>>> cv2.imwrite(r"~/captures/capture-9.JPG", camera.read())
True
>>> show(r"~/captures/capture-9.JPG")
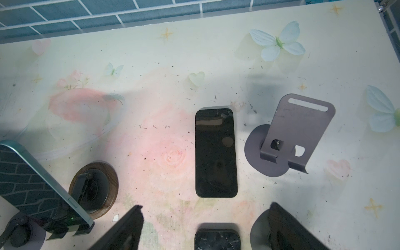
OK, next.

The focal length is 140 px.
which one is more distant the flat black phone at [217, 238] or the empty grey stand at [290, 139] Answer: flat black phone
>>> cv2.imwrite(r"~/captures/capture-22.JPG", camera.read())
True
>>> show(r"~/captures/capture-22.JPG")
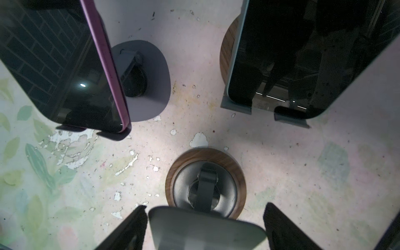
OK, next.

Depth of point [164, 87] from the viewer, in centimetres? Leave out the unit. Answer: 15.7
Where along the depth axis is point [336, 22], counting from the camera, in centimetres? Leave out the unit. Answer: 6.8
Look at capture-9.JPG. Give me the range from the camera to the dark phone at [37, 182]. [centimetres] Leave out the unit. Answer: 16.4
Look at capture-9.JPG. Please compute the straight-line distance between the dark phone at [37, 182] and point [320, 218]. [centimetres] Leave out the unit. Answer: 39.0
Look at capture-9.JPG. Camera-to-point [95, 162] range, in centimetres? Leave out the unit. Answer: 27.3
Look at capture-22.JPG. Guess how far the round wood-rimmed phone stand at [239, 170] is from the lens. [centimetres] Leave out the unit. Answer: 15.6
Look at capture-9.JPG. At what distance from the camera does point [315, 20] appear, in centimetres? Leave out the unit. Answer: 30.9
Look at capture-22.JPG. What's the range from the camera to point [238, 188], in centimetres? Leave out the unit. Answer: 15.5
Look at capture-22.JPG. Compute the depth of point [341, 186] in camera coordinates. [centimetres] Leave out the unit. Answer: 15.3
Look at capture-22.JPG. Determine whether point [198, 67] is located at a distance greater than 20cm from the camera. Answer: no
